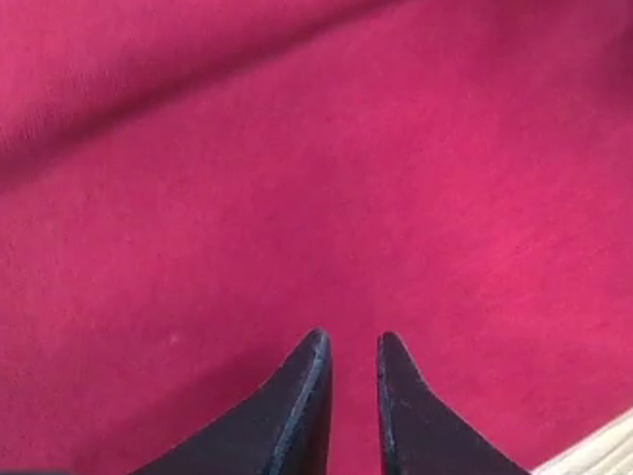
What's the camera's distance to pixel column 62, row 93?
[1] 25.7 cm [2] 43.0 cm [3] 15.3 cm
[3]
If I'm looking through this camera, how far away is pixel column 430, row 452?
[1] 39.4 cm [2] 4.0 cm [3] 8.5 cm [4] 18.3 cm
[3]
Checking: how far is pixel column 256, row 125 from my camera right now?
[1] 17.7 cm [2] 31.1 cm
[1]
